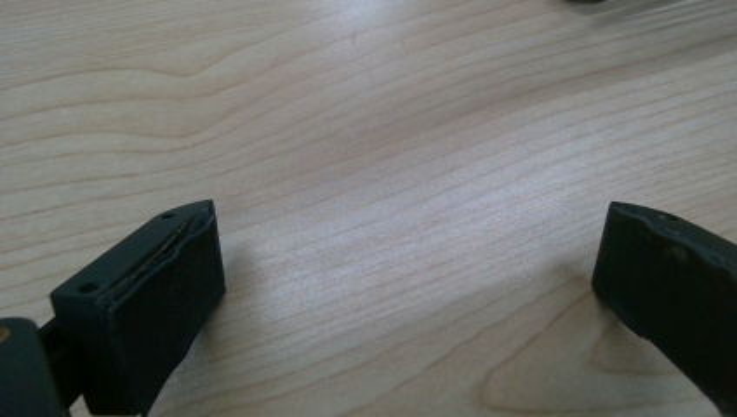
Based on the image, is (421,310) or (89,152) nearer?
(421,310)

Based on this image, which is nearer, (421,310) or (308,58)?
(421,310)

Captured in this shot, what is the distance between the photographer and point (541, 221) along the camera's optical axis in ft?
0.35

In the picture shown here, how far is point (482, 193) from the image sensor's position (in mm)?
112

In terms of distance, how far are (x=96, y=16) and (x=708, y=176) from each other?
22.1 centimetres

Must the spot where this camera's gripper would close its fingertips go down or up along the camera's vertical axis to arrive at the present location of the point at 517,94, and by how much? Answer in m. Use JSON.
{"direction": "up", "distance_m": 0.040}

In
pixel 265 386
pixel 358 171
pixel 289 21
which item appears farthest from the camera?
pixel 289 21

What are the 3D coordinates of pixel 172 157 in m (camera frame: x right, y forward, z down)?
(-0.062, 0.119, -0.016)

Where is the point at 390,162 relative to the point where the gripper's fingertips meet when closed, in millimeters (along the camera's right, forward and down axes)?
(-3, 5, -16)

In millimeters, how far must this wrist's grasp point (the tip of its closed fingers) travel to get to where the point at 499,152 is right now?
37

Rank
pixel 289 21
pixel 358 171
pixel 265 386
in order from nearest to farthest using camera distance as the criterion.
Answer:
pixel 265 386, pixel 358 171, pixel 289 21

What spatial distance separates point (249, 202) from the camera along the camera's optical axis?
0.11m

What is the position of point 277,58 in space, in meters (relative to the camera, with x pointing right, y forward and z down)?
(-0.033, 0.135, -0.054)

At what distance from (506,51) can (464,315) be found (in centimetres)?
9.5

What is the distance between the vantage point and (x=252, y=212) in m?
0.11

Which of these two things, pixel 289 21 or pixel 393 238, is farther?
pixel 289 21

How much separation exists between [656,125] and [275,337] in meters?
0.13

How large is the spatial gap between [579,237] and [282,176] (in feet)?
0.29

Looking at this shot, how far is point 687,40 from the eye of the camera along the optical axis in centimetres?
13.5

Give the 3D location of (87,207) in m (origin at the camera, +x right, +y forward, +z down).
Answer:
(-0.085, 0.113, 0.000)

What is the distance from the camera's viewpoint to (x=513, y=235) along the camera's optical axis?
0.348ft

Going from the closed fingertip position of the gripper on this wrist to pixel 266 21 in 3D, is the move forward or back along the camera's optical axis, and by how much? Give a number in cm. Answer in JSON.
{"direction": "forward", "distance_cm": 3.1}

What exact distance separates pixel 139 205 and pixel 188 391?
56mm

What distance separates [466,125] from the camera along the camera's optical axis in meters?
0.12

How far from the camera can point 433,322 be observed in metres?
0.10

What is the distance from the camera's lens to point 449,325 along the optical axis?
0.317 feet

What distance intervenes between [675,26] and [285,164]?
0.489 feet
